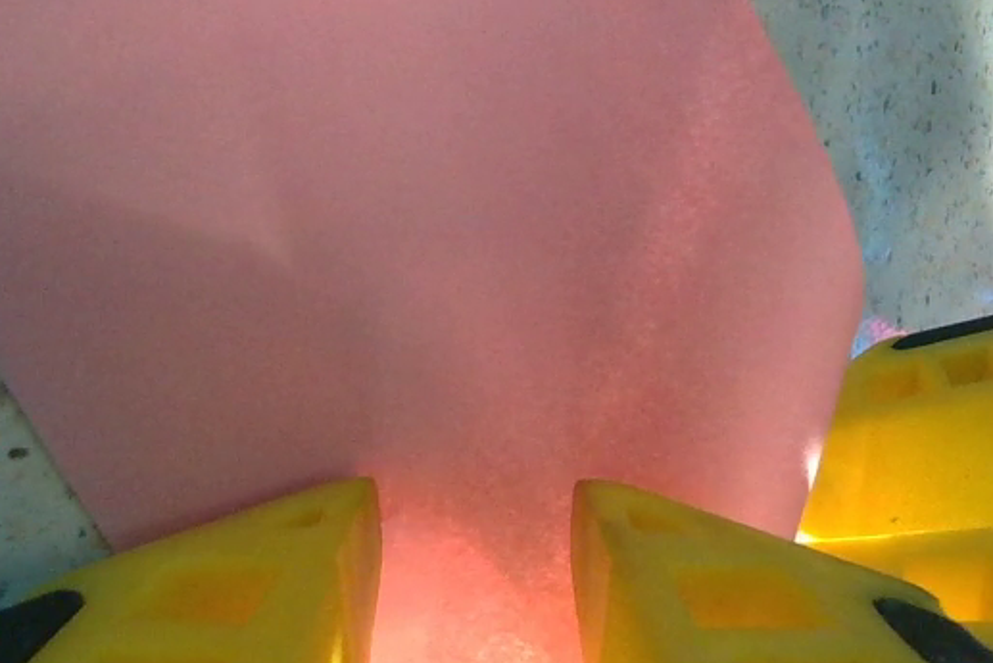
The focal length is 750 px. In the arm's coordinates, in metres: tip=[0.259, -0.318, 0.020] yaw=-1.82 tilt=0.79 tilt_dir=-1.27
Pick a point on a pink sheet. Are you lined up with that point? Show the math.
Pink sheet: at (323, 131)
Going straight down, the gripper lands at: (430, 497)
Gap right in the image ≈ -0.015 m
Gap up in the image ≈ 0.048 m
Image right, in the arm's axes = (cos(yaw), sin(yaw)) = (cos(-1.82), sin(-1.82)) = (-0.247, -0.969)
Image up, in the arm's axes = (-sin(yaw), cos(yaw)) = (0.969, -0.247)
Move = gap right × image right + gap up × image up = -0.015 × (-0.247, -0.969) + 0.048 × (0.969, -0.247) = (0.050, 0.003) m
New position = tip + move = (0.259, -0.318) + (0.050, 0.003) = (0.309, -0.315) m
Length of the move = √(0.050² + 0.003²) = 0.050 m
Lined up (within 0.02 m)? 0.050 ≥ 0.02, so no
